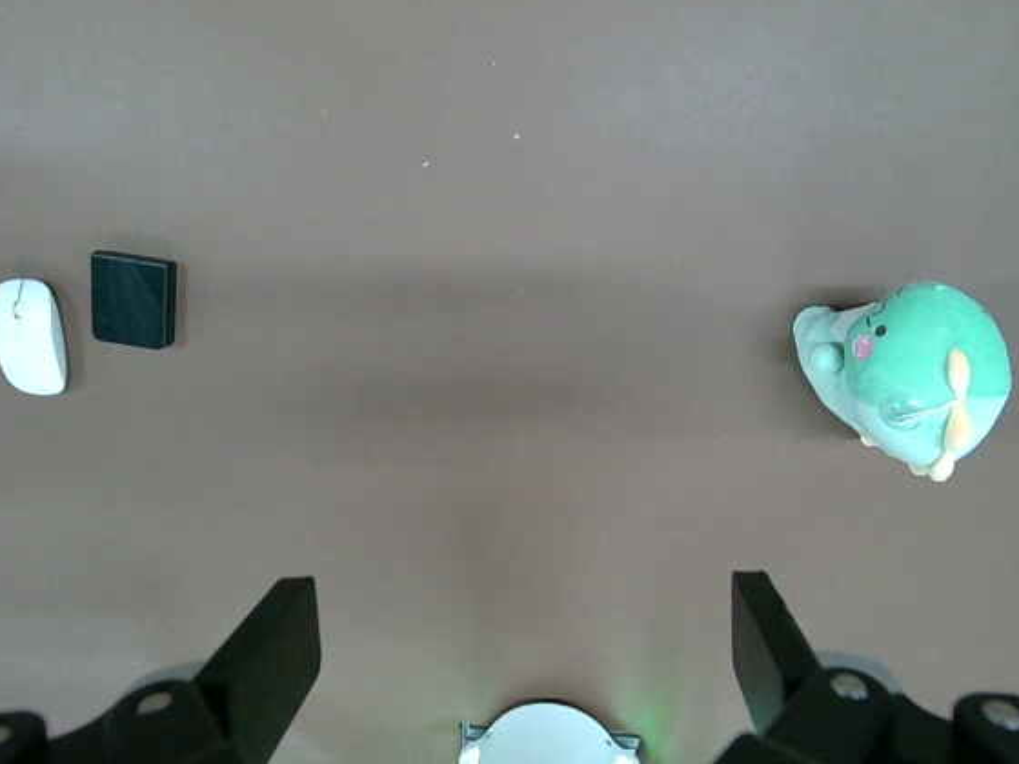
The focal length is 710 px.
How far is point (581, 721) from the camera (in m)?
0.712
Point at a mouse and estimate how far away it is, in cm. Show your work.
Pixel: (30, 335)
Edge pixels: (20, 279), (37, 395)
Size in pixels = √((37 − 20)² + (395 − 279)²) = 117 px
Actual size ≈ 11.2 cm
Distance from the camera = focal length × actual size / size in pixels = 710 × 11.2 / 117 = 68.0 cm
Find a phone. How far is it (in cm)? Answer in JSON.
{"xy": [135, 301], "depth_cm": 63.8}
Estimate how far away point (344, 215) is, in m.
0.625
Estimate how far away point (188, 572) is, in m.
0.724
